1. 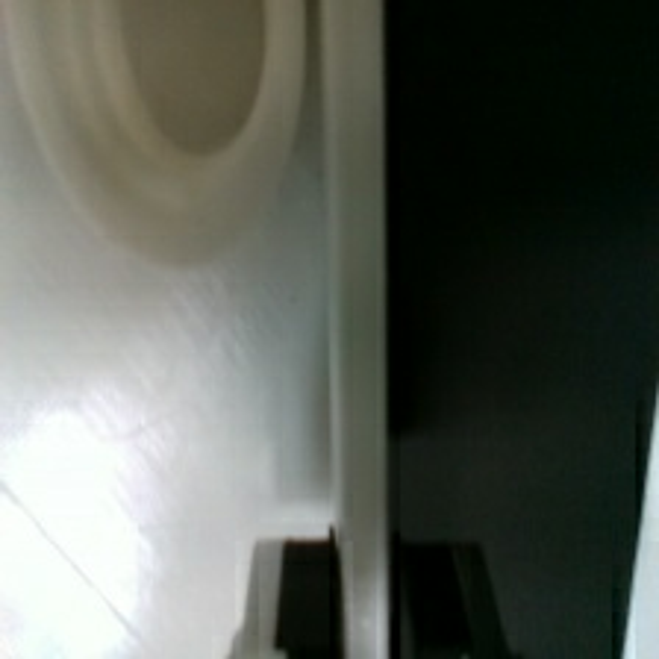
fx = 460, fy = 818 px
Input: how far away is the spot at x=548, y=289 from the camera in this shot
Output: about 10.1 cm
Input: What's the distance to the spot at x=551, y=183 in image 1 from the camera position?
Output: about 9.6 cm
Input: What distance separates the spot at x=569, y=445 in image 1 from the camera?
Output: about 10.9 cm
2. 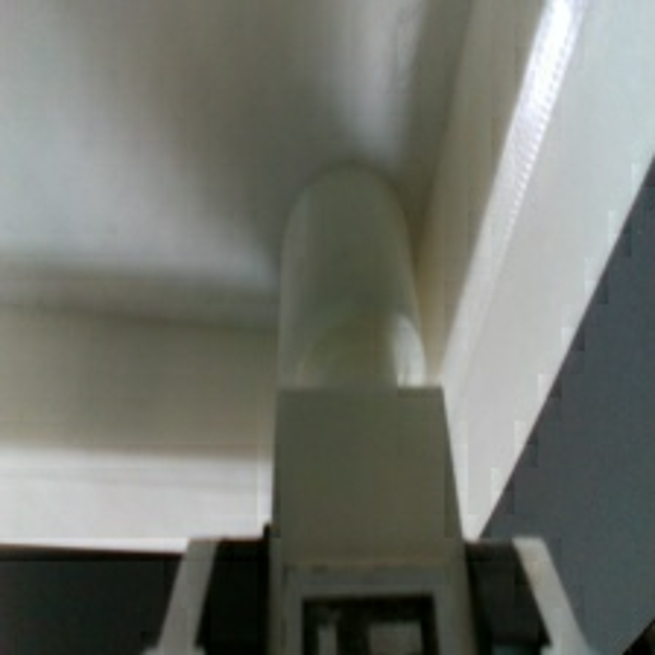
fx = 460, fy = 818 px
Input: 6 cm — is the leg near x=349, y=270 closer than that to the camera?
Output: no
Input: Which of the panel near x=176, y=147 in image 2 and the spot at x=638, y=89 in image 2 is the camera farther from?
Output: the panel near x=176, y=147 in image 2
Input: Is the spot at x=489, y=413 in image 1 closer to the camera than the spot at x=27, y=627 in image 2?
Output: yes
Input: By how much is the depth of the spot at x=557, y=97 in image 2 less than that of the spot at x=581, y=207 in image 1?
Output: 2.3 cm
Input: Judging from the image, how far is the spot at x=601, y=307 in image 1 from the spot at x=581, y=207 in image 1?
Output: about 1.4 cm
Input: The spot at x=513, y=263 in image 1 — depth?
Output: about 9.9 cm
